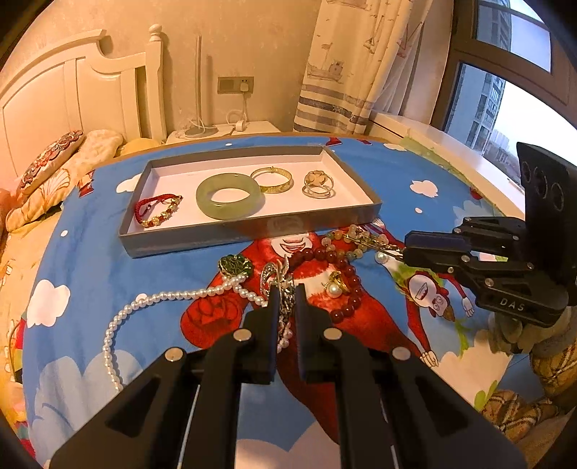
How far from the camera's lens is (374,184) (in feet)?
1.127

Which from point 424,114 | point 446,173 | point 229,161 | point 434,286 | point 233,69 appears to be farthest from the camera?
point 233,69

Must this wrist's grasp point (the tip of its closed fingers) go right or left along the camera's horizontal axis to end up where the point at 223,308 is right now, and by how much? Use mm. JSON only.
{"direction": "left", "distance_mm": 52}

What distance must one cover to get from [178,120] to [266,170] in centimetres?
87.6

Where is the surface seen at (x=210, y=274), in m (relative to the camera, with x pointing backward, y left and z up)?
(-0.190, 0.069, -0.033)

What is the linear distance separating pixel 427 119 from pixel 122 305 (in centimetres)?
115.6

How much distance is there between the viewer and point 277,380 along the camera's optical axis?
0.132 meters

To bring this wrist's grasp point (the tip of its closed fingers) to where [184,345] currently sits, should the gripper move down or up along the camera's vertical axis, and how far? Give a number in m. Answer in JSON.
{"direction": "down", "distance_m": 0.046}

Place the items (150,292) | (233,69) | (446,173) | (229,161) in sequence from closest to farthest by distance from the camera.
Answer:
1. (150,292)
2. (229,161)
3. (446,173)
4. (233,69)

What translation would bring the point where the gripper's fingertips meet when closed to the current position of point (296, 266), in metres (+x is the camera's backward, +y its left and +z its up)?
(-0.074, -0.009, 0.008)

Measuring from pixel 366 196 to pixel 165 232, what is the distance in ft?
0.784

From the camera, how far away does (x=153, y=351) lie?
0.130m

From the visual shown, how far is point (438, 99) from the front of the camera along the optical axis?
679 millimetres

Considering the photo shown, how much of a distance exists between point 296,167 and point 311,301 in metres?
0.237

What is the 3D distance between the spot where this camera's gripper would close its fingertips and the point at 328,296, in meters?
0.064

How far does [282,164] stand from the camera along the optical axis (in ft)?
1.152

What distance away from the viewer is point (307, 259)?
0.211m

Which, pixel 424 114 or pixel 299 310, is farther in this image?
pixel 424 114

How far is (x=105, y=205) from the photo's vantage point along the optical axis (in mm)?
236

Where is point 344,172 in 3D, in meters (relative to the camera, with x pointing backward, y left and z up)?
(-0.317, -0.085, 0.097)

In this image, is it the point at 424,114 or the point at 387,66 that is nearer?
the point at 387,66

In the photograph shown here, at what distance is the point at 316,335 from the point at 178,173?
0.316 metres

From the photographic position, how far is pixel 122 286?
162mm

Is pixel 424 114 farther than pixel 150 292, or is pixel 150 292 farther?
pixel 424 114

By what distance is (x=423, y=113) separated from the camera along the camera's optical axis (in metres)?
0.731

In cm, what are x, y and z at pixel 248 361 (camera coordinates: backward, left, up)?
(-7.0, 1.4, -4.4)

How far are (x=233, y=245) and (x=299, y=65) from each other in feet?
3.656
